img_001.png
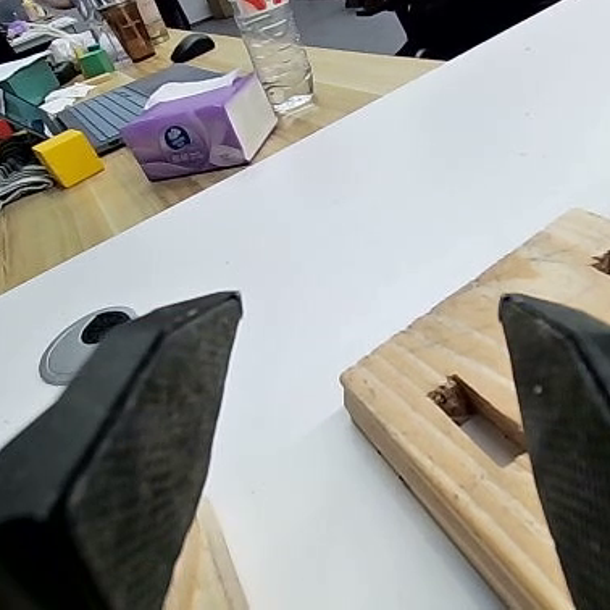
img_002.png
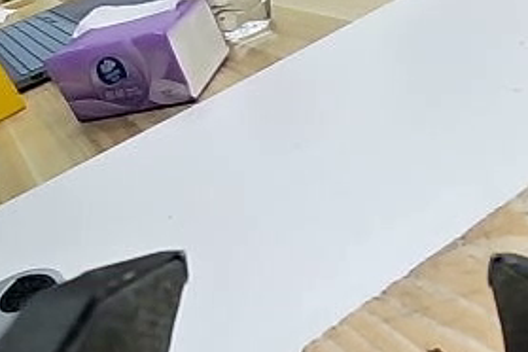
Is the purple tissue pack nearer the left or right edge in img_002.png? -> Left
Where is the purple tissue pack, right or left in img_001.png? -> Left
